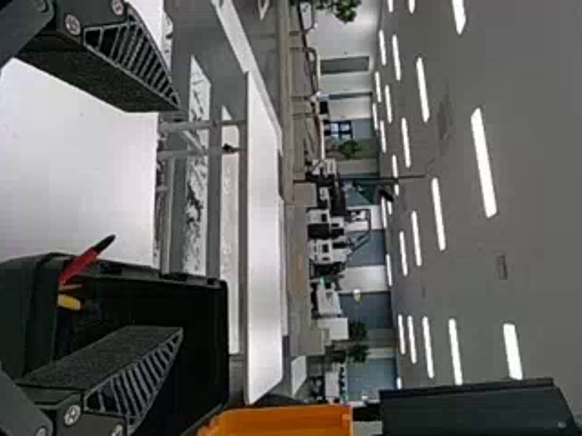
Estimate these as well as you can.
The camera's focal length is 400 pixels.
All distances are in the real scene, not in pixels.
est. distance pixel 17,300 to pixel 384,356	9.74 metres
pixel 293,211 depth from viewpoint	7.06 metres
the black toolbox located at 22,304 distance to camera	0.25 metres
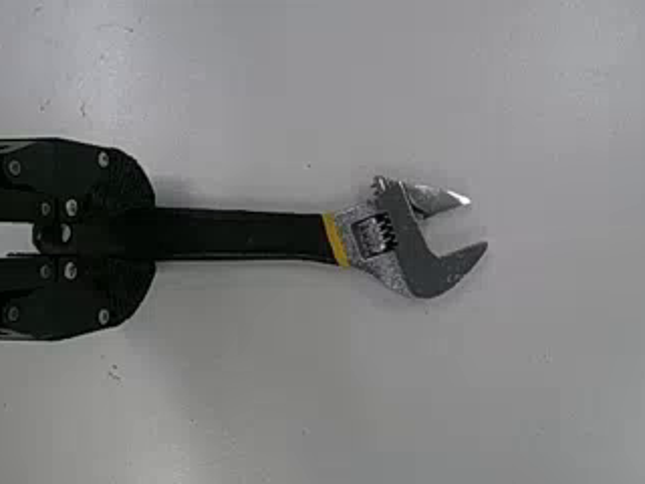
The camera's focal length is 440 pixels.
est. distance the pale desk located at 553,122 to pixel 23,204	0.19 metres
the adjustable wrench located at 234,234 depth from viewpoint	0.17 metres
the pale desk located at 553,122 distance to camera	0.18 metres
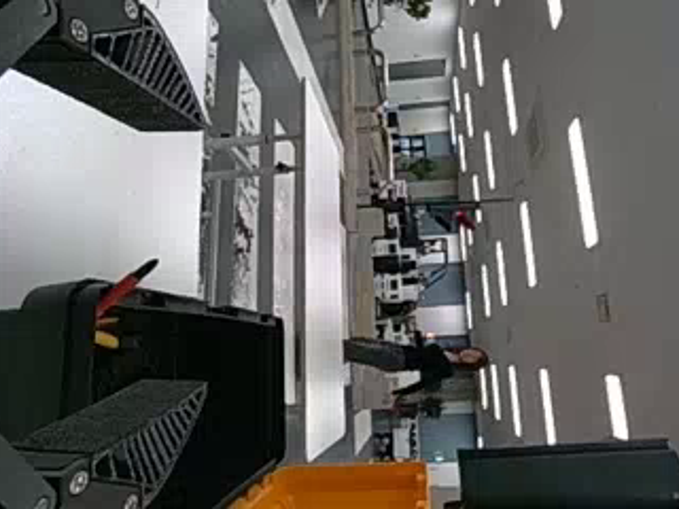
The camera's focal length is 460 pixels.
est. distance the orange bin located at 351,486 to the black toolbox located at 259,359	0.19 metres
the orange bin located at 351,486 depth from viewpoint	0.55 metres
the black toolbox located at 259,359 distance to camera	0.59 metres
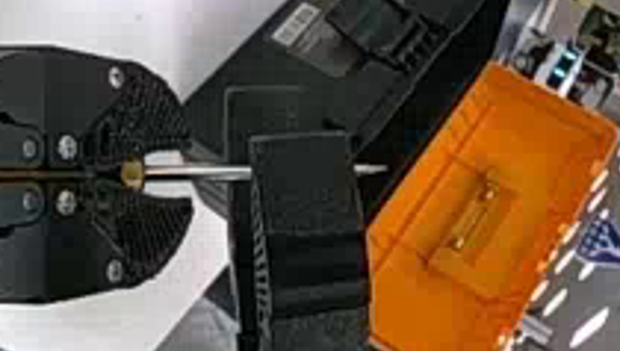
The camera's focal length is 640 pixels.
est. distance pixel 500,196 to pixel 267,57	0.32 metres
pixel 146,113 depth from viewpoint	0.18 metres
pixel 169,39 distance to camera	0.47 metres
